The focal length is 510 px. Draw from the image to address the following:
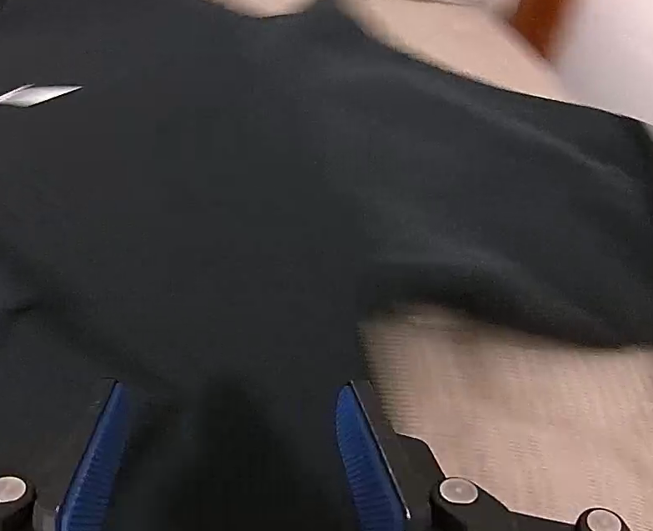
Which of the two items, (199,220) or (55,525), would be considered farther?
(199,220)

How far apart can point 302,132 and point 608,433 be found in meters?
0.177

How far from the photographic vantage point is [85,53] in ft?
0.830

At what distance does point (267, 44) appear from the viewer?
0.275 meters

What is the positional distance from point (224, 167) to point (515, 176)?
0.459 feet

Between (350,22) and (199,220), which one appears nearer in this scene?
(199,220)

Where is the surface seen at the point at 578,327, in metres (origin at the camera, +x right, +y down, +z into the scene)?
(0.105, 0.025, 0.193)

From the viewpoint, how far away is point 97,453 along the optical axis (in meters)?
0.082

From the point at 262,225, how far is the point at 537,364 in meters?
0.115

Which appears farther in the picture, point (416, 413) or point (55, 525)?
point (416, 413)

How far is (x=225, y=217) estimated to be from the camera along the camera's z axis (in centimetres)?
18.4

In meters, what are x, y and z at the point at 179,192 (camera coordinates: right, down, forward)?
(-0.055, -0.028, 0.189)

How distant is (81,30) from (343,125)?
18.7 centimetres

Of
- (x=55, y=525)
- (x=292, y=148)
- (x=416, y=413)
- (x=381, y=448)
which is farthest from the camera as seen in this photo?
(x=292, y=148)

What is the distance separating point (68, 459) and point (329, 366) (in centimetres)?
9.4

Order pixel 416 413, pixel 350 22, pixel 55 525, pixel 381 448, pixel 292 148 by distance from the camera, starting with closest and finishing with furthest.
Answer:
1. pixel 55 525
2. pixel 381 448
3. pixel 416 413
4. pixel 292 148
5. pixel 350 22

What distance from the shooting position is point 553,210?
23.1 centimetres

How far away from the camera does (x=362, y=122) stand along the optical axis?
0.782ft

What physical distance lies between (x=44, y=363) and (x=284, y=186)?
0.366 ft

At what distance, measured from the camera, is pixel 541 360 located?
0.594 ft

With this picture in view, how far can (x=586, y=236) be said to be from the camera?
0.228m

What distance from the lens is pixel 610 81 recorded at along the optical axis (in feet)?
1.469

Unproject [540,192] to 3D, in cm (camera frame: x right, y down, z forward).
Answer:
(10.7, -3.5, 23.7)
